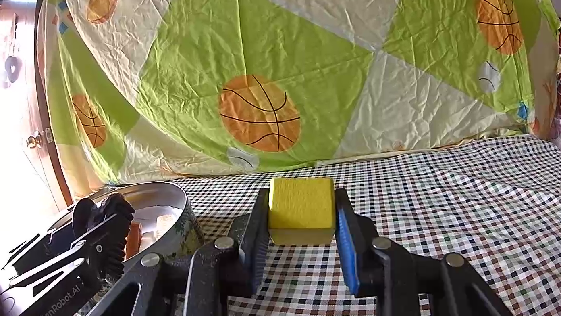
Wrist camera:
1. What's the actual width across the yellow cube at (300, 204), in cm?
2.9 centimetres
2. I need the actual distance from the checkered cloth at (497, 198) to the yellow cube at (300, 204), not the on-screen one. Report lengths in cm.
31.4 centimetres
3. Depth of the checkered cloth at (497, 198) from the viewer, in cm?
25.1 centimetres
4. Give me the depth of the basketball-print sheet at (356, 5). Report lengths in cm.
40.5 centimetres
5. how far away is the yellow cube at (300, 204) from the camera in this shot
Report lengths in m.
0.105 metres
